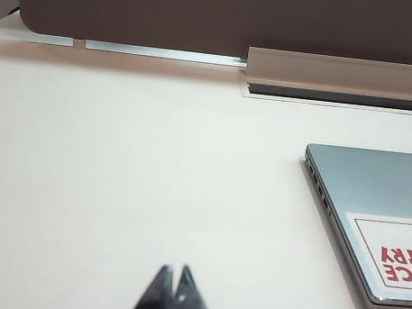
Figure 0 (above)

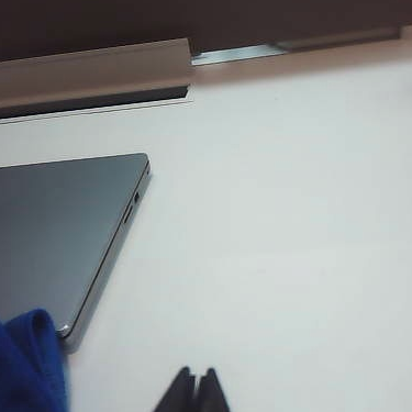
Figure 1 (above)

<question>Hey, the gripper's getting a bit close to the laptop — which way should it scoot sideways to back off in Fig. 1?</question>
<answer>right</answer>
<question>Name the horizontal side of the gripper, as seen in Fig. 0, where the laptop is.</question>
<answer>right</answer>
